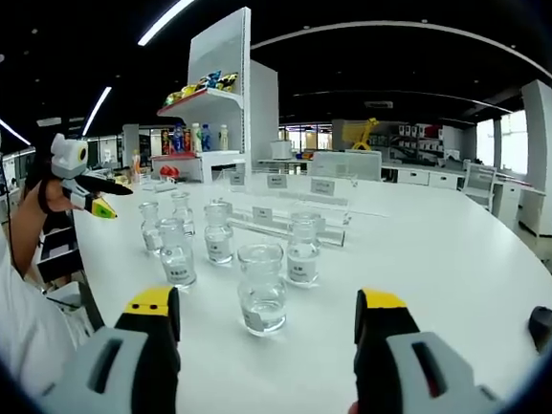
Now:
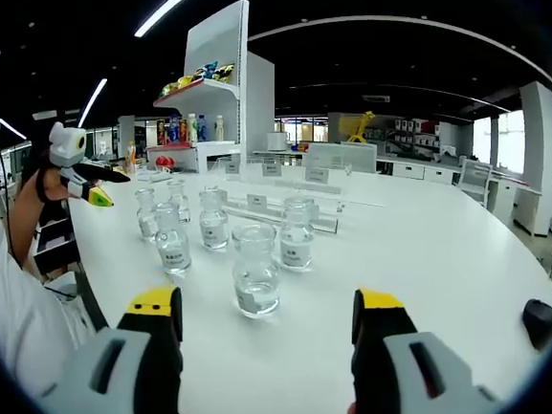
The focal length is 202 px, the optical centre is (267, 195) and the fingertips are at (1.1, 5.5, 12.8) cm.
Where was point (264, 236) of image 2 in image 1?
[270, 256]
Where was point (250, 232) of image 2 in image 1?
[256, 252]
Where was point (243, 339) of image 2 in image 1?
[249, 357]
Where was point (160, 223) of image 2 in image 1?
[164, 238]
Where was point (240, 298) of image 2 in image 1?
[246, 317]
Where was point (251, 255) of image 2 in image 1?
[257, 276]
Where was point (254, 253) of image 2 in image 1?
[261, 275]
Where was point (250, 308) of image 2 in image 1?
[256, 326]
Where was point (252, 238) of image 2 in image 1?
[258, 259]
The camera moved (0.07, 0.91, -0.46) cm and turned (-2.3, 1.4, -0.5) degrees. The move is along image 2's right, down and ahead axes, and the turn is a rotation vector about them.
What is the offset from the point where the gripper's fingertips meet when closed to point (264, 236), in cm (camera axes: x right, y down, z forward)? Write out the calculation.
In image 1: (270, 256)
Lens distortion: too large to triangulate
Estimated depth ≈ 16.3 cm
Right of the camera = (x − centre x) × depth ÷ focal length = (264 − 267) × 16.3 ÷ 202 = -0.2 cm
Down from the camera = (y − centre y) × depth ÷ focal length = (236 − 195) × 16.3 ÷ 202 = 3.3 cm
Offset = (right, down, depth) − fingertips = (-0.2, 3.3, 16.3) − (1.1, 5.5, 12.8) = (-1.3, -2.2, 3.5) cm
Between the fingers? no
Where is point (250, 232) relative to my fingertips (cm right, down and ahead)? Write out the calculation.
In image 1: (256, 252)
Lens distortion: too large to triangulate
Estimated depth ≈ 16.7 cm
Right of the camera = (x − centre x) × depth ÷ focal length = (250 − 267) × 16.7 ÷ 202 = -1.4 cm
Down from the camera = (y − centre y) × depth ÷ focal length = (232 − 195) × 16.7 ÷ 202 = 3.1 cm
Offset = (right, down, depth) − fingertips = (-1.4, 3.1, 16.7) − (1.1, 5.5, 12.8) = (-2.5, -2.4, 3.9) cm
Between the fingers? no
